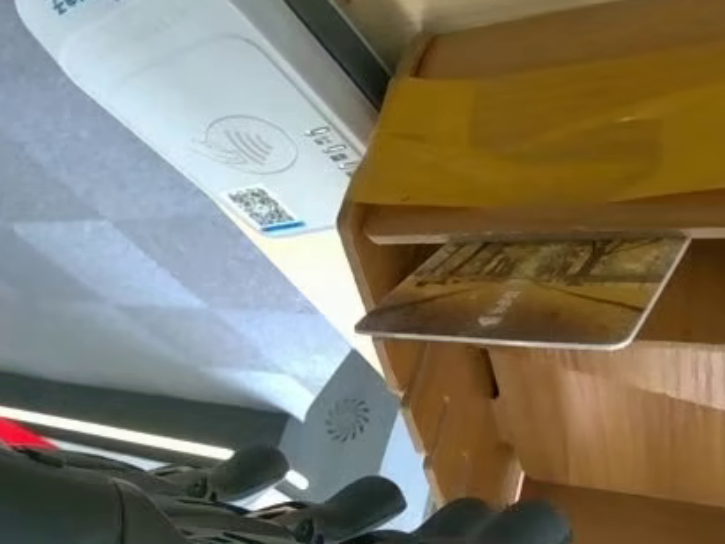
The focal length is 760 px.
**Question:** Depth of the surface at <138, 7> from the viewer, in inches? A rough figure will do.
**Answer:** around 8 inches

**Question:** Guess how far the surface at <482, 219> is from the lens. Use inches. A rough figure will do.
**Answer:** around 7 inches

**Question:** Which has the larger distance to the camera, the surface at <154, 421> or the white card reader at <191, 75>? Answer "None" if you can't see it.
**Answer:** the surface at <154, 421>

